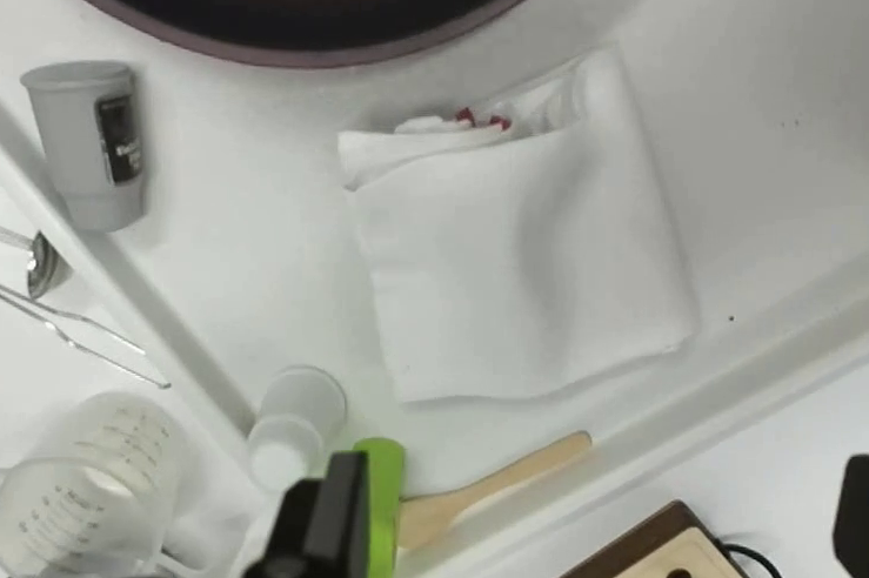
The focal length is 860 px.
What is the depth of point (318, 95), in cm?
40.5
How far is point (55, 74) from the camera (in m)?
0.384
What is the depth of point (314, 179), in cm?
42.0
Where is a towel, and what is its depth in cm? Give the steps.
Location: (526, 266)
Opposite edges: (371, 292), (668, 195)
Size in the image = sqrt((668 - 371)**2 + (292 - 195)**2) = 312 px
Real size ~ 14.9 cm
Depth = focal length * real size / size in the image = 860 * 14.9 / 312 = 41.1 cm
